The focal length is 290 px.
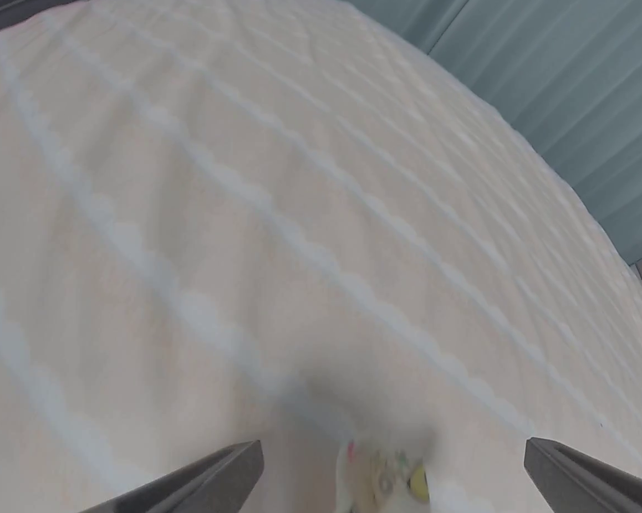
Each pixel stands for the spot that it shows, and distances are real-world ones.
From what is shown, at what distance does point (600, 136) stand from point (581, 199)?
284 millimetres

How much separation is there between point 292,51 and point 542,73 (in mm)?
993

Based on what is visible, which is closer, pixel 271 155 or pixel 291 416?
pixel 291 416

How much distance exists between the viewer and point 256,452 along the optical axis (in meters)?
0.090

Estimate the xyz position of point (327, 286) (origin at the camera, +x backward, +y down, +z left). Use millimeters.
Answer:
(-170, 18, -4)

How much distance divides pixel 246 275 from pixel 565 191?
33.90 inches

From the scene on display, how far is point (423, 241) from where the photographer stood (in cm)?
22.8

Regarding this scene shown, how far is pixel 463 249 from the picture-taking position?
24.5 cm

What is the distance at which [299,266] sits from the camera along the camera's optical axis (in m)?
0.172

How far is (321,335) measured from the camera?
151 mm

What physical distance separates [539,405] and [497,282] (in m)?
0.120

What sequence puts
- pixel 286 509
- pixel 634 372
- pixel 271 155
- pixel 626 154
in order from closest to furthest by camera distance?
1. pixel 286 509
2. pixel 271 155
3. pixel 634 372
4. pixel 626 154

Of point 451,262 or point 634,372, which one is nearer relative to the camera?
point 451,262

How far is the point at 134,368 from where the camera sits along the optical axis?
113 mm

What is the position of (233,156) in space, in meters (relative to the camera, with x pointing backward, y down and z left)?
(-0.206, -0.071, 0.064)

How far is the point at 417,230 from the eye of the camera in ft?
0.765

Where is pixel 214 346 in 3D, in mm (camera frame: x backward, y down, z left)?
(-131, 40, 51)

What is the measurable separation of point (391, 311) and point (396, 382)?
0.152 feet

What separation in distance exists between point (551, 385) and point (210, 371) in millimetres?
273

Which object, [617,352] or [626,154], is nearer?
[617,352]

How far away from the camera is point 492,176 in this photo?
0.385m

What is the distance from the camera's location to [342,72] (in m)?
0.380

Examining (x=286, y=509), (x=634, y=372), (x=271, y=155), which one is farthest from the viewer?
(x=634, y=372)
